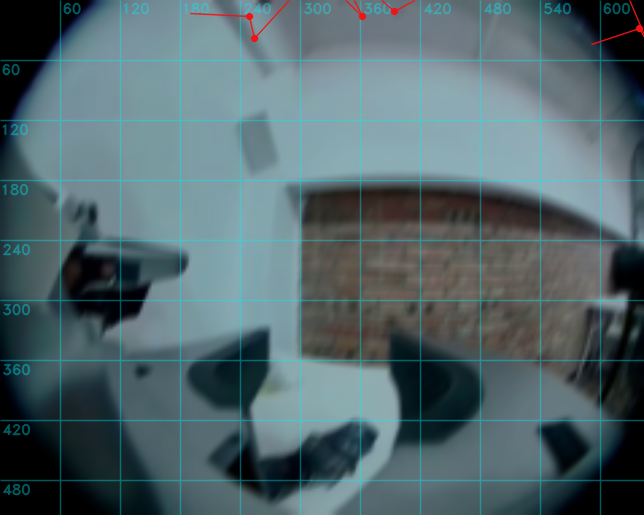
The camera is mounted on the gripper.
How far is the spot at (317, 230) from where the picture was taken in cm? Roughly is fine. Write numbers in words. seventy-one centimetres
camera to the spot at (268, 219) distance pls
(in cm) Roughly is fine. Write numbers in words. fifty-four centimetres
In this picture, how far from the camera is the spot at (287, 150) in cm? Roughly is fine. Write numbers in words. sixty-one centimetres
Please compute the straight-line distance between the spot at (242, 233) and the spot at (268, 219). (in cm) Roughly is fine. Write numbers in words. thirteen centimetres
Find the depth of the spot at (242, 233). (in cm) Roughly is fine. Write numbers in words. fifty-six centimetres
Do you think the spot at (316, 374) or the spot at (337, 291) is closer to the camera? the spot at (316, 374)
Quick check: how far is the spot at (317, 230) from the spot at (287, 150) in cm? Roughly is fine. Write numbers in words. forty-one centimetres
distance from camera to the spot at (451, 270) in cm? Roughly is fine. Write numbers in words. fifty-six centimetres
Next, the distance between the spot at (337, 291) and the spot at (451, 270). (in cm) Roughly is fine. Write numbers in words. fifty-two centimetres
